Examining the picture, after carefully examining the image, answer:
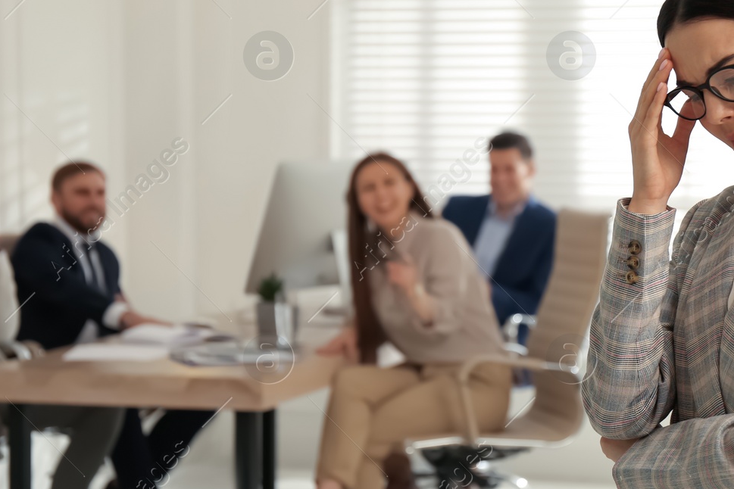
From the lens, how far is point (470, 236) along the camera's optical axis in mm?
3229

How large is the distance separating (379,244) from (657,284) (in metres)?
2.15

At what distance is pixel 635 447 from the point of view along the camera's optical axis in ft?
3.73

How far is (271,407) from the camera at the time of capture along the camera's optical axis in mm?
2941

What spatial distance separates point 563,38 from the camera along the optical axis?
3281 mm

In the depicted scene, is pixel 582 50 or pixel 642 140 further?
pixel 582 50

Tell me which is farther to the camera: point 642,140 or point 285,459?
point 285,459

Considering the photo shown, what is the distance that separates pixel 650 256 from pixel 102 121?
2.72 metres

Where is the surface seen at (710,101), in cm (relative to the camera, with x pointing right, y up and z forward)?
(37, 15, 108)

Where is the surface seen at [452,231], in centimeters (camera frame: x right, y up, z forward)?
(27, 4, 323)

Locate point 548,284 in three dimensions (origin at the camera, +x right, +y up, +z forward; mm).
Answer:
(557, -122, 3136)

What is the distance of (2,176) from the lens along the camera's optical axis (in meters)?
3.47

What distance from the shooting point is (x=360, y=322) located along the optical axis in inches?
128

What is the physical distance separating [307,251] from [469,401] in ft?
2.35

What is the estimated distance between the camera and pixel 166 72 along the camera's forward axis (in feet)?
11.4

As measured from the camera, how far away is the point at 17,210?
3.48 meters

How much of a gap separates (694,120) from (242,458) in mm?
2064

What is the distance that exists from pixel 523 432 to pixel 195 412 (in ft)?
3.48

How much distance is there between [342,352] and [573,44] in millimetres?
1235

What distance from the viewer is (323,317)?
328 cm
